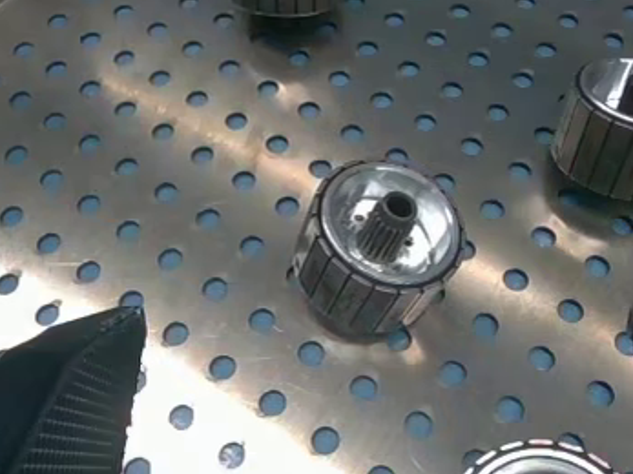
The depth of the spot at [340, 321] is 18.6 cm.
The depth of the spot at [509, 429] is 18.1 cm.
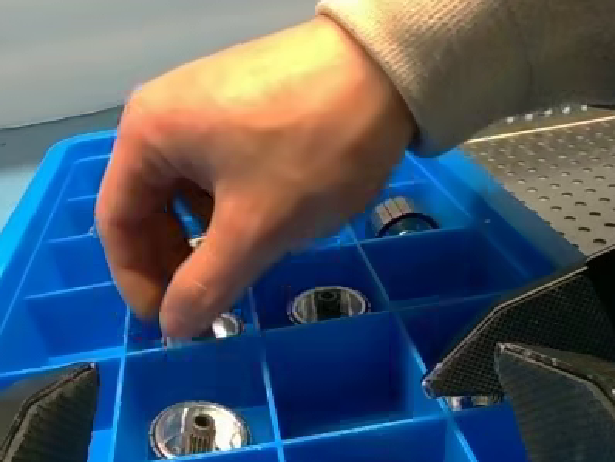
The depth of the spot at [295, 221] is 18.6 cm.
The depth of the spot at [248, 47] is 19.2 cm.
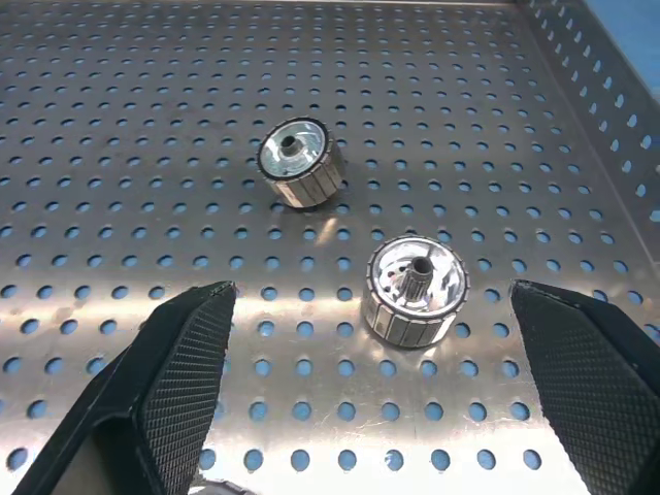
The depth of the steel tray at [124, 125] is 26.2 cm.
The depth of the spot at [277, 340] is 18.4 cm.
